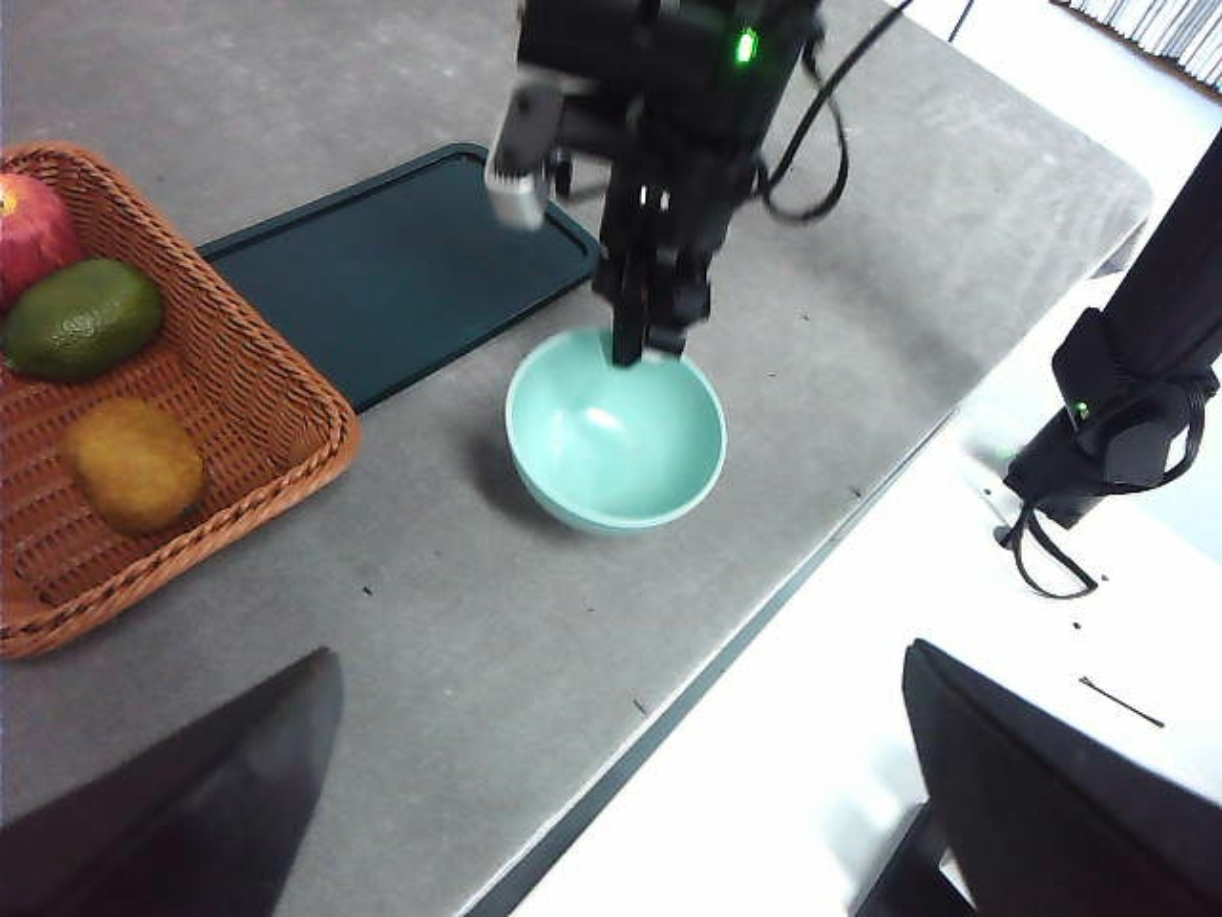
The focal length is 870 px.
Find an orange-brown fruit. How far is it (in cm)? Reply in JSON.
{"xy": [132, 465], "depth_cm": 41.9}
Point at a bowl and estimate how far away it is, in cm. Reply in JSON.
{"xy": [615, 432], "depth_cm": 53.0}
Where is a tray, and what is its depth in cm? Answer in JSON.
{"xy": [382, 268], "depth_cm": 60.3}
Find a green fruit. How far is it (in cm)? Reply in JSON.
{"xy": [79, 318], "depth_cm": 45.8}
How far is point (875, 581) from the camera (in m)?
0.545
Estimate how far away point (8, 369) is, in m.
0.483
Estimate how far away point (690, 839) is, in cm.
42.8
